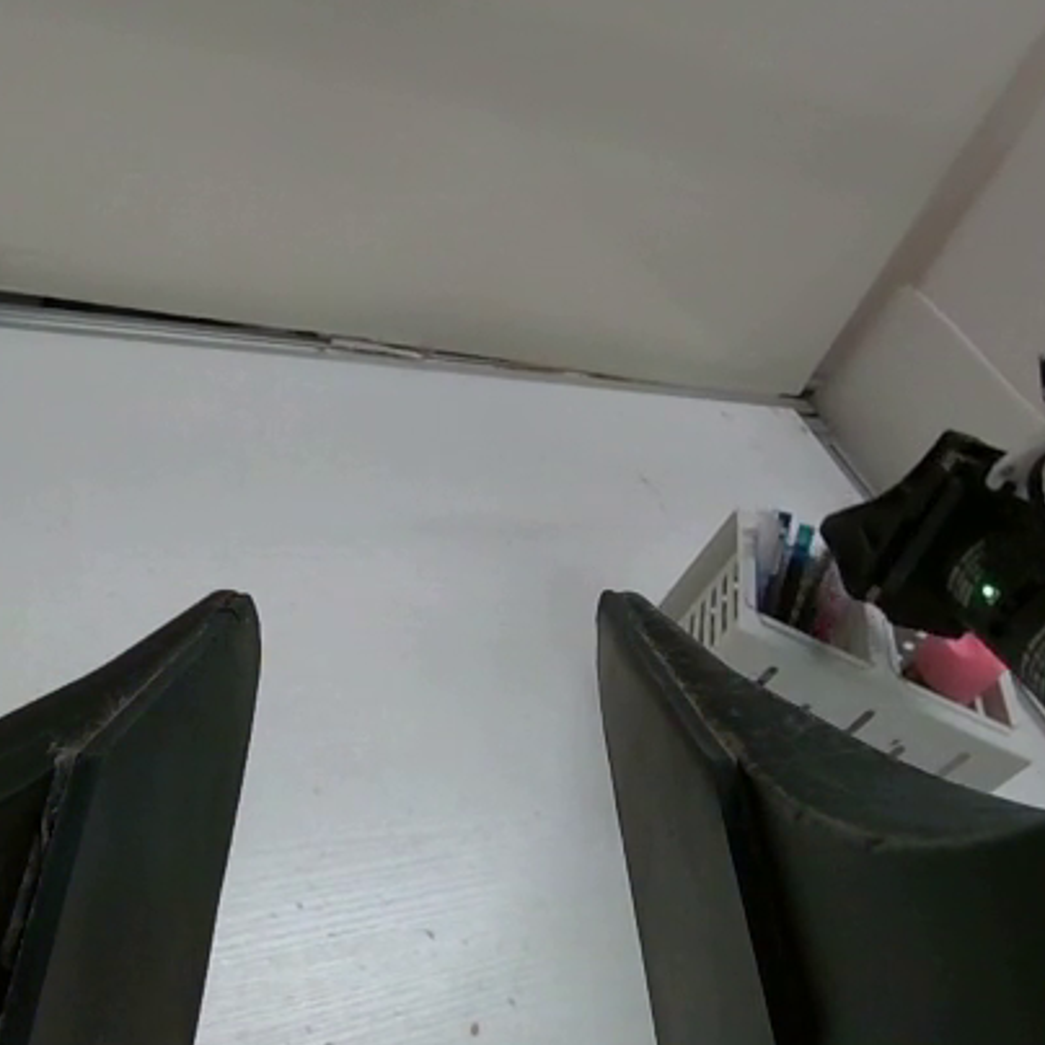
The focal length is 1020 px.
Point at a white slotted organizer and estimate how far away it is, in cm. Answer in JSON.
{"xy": [950, 741], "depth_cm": 56.1}
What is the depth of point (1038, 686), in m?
0.42
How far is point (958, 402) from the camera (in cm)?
95.6
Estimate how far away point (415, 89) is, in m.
0.70
